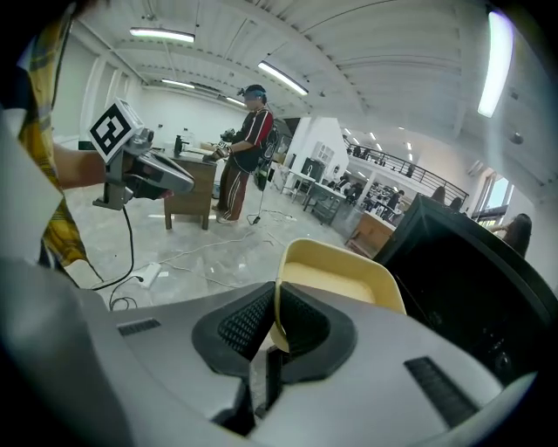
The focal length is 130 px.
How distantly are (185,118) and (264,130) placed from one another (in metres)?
5.566

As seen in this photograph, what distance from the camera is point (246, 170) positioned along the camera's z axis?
140.2 centimetres

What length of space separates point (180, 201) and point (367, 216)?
2.706 meters

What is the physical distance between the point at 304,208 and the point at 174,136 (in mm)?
5863

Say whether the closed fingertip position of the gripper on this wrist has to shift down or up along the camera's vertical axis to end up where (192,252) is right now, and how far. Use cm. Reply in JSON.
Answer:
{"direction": "down", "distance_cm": 24.0}

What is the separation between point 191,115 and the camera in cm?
388.0

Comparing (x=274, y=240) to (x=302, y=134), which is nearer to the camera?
(x=274, y=240)

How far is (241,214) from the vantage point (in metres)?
2.051

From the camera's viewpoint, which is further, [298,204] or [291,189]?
[291,189]

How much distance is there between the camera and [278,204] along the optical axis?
3.015 m

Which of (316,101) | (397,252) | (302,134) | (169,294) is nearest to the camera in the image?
(397,252)

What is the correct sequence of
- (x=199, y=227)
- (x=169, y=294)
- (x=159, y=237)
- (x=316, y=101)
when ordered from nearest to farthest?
1. (x=169, y=294)
2. (x=159, y=237)
3. (x=199, y=227)
4. (x=316, y=101)

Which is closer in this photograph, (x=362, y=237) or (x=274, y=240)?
(x=274, y=240)

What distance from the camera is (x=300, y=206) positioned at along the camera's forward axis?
3.468m

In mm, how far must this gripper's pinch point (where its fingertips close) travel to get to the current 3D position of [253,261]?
1286

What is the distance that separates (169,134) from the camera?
3.805 metres

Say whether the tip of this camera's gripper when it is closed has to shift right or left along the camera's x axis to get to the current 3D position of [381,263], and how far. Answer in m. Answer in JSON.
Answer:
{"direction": "right", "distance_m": 0.227}

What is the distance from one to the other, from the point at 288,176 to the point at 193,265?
3643 millimetres

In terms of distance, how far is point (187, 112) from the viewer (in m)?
3.729

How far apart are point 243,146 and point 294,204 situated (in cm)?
236.5

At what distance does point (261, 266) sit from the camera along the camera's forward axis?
4.240 ft

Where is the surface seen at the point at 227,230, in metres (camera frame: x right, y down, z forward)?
(-0.658, 0.104, 1.591)

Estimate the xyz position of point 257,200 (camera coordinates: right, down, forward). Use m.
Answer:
(-0.490, -0.460, 2.794)

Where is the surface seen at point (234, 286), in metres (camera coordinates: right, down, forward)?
(-0.376, 0.538, 0.997)

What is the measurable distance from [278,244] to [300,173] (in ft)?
8.958

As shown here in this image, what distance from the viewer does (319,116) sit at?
322.0cm

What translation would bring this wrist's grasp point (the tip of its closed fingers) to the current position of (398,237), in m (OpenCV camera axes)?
(0.252, -0.020, 0.113)
